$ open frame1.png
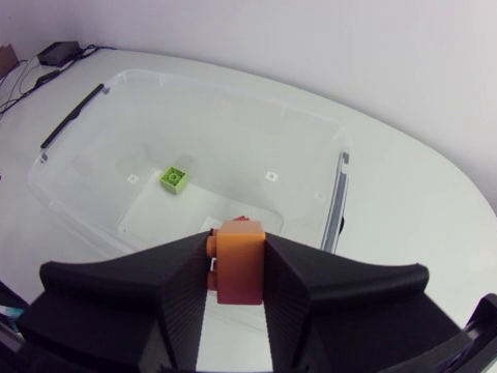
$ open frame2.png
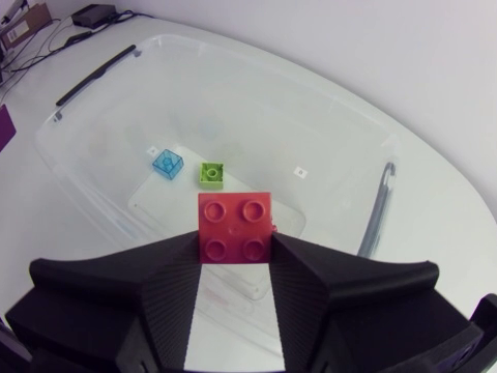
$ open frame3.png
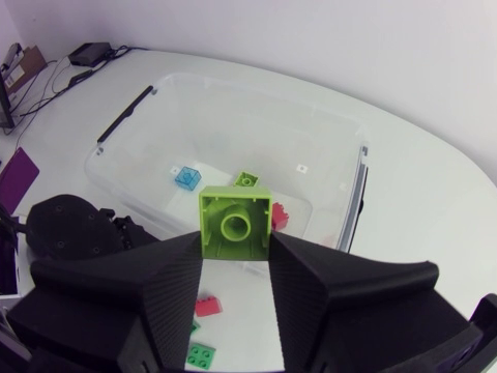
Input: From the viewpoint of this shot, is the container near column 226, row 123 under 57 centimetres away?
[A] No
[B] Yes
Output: [B] Yes
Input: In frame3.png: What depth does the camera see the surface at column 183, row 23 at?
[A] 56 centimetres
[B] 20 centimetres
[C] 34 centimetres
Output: [A] 56 centimetres
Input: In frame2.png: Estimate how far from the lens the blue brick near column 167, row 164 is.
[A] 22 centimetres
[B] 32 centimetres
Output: [B] 32 centimetres
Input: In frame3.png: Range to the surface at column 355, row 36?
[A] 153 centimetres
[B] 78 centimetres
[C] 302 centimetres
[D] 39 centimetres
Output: [D] 39 centimetres
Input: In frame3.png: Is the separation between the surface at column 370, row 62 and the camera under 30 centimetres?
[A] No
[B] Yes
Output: [A] No
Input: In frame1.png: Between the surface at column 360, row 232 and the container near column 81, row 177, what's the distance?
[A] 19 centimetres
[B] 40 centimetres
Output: [B] 40 centimetres
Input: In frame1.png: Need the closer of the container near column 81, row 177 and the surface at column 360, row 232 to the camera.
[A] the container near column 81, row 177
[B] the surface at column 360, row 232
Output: [A] the container near column 81, row 177
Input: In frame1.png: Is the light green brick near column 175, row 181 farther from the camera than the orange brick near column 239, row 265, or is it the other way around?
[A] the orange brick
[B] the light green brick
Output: [B] the light green brick
